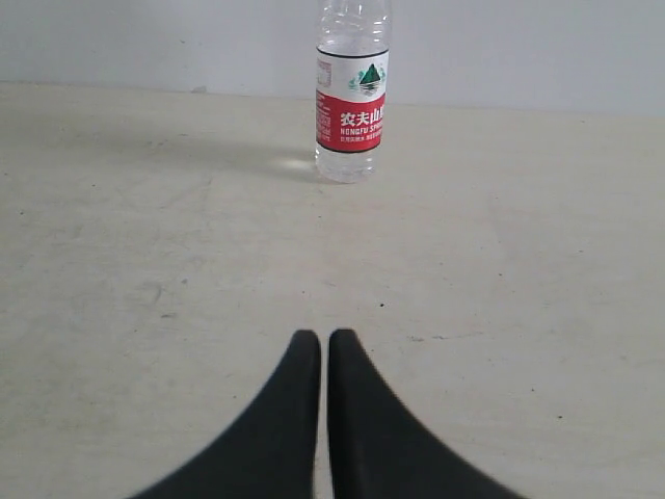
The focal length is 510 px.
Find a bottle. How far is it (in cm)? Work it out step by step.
Position in the image: (354, 26)
Edges: (317, 88), (385, 92)
Size in pixels = √((385 − 317)² + (92 − 88)²) = 68 px
Actual size ≈ 6.1 cm
Depth = focal length × actual size / size in pixels = 510 × 6.1 / 68 = 45.8 cm
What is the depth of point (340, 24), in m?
0.428
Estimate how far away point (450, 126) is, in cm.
61.9
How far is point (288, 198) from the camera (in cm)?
48.6
